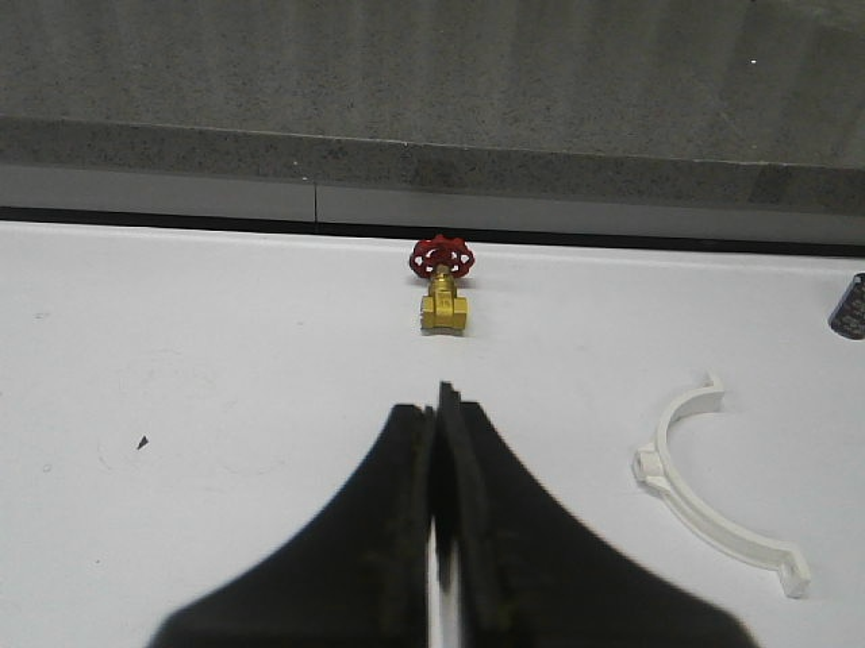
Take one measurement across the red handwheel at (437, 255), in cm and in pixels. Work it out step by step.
Real size ~ 5.0 cm
Endpoints: (411, 255), (473, 255)
Size in pixels = 473 - 411 = 62 px
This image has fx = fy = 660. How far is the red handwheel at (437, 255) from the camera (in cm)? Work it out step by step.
Distance from the camera = focal length * real size / size in pixels = 660 * 5.0 / 62 = 53.2 cm
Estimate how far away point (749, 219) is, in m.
0.60
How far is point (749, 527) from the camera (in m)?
0.39
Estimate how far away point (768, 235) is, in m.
0.61
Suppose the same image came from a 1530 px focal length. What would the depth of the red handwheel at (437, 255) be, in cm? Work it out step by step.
Distance from the camera = focal length * real size / size in pixels = 1530 * 5.0 / 62 = 123.4 cm
